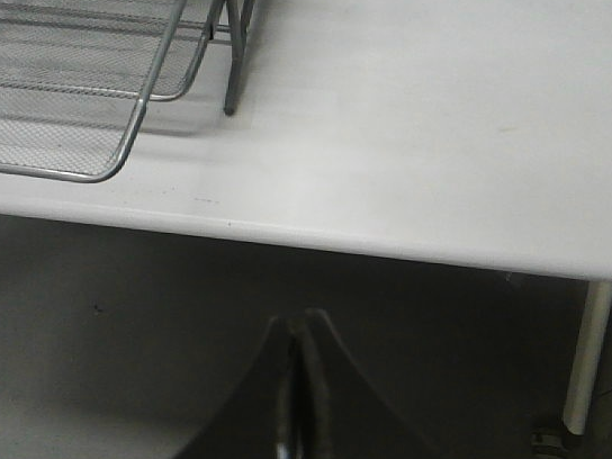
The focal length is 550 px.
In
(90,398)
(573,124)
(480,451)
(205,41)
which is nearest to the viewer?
(205,41)

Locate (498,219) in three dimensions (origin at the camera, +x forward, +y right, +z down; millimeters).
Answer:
(444, 152, -8)

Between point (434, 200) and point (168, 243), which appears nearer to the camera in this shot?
point (434, 200)

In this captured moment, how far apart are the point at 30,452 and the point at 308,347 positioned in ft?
3.958

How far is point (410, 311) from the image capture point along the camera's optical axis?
46.47 inches

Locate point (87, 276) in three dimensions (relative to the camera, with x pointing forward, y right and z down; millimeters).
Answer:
(1251, -494, 105)

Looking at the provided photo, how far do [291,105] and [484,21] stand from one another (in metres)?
0.215

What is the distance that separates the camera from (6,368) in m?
1.173

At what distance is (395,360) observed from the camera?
3.749 feet

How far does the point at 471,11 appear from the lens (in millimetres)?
555

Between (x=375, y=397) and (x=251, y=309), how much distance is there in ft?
3.737

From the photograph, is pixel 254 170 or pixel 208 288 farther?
pixel 208 288

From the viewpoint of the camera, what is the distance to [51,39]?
1.769ft

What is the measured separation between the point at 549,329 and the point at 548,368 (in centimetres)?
8.1

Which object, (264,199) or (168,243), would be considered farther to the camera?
(168,243)

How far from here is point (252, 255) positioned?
1186mm

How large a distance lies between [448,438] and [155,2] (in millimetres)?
911

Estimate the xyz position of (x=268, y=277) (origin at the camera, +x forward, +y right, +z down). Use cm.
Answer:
(120.8, -8.2, 10.4)

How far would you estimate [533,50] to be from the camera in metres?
0.529

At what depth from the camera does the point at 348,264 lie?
1.142 metres

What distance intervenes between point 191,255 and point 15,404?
0.461m

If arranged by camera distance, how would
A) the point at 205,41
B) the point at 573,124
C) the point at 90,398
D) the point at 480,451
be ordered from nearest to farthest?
1. the point at 205,41
2. the point at 573,124
3. the point at 480,451
4. the point at 90,398

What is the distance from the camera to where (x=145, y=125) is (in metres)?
0.492
